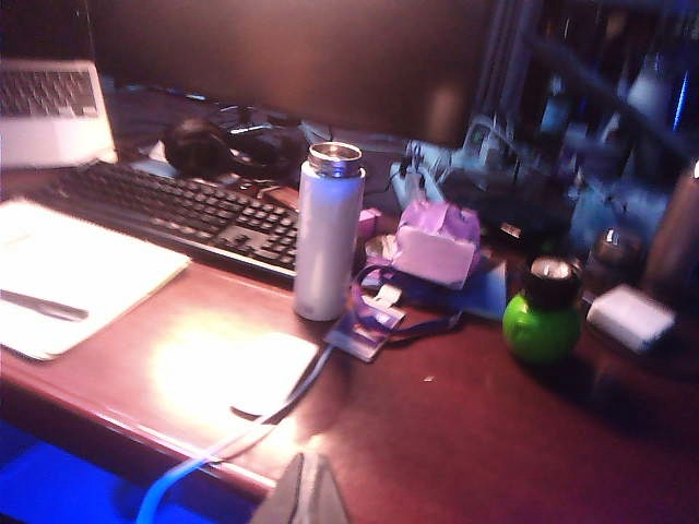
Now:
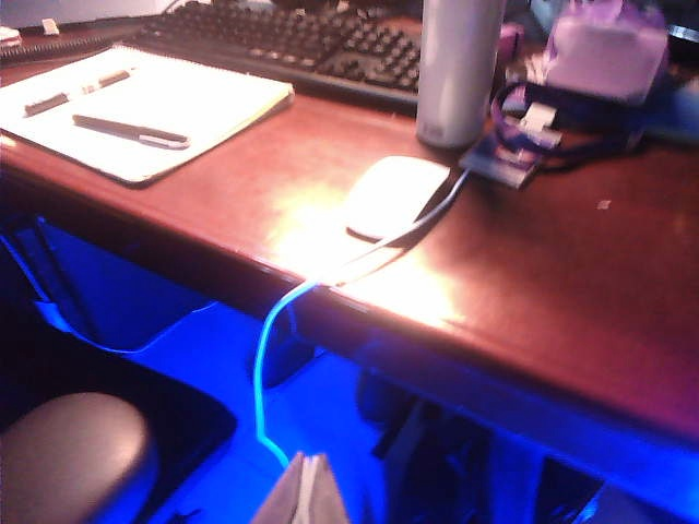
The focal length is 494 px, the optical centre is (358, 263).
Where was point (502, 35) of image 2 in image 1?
[364, 218]
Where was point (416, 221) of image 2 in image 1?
[288, 399]
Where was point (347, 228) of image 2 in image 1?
[231, 407]
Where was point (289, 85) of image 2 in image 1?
[186, 257]
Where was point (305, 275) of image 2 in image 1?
[193, 454]
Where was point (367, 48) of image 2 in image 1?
[256, 224]
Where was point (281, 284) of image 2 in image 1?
[169, 460]
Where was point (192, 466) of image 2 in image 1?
out of view
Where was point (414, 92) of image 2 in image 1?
[292, 268]
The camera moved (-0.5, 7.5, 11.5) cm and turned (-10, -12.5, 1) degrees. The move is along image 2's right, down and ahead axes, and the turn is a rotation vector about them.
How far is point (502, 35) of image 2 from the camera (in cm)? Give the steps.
Match in image 1: (364, 218)
Lens distortion: small
Without the rotation = (364, 218) rotated by (10, 12.5, -1) degrees = (474, 125)
Parallax in y = 125 - 35 = 90 px
Pixels from centre = 125 - 263 = -138 px
Depth = (focal length * move down - pixels from centre * move ahead) / parallax = (494 * 7.5 - (-138) * 11.5) / 90 = (3705 - (-1587)) / 90 = 5292 / 90 = 58.8 cm
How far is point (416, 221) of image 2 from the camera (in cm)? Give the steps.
Match in image 1: (288, 399)
Lens distortion: small
Without the rotation = (288, 399) rotated by (10, 12.5, -1) degrees = (399, 309)
Parallax in y = 309 - 221 = 88 px
Pixels from centre = 309 - 263 = 46 px
Depth = (focal length * move down - pixels from centre * move ahead) / parallax = (494 * 7.5 - 46 * 11.5) / 88 = (3705 - 529) / 88 = 3176 / 88 = 36.1 cm
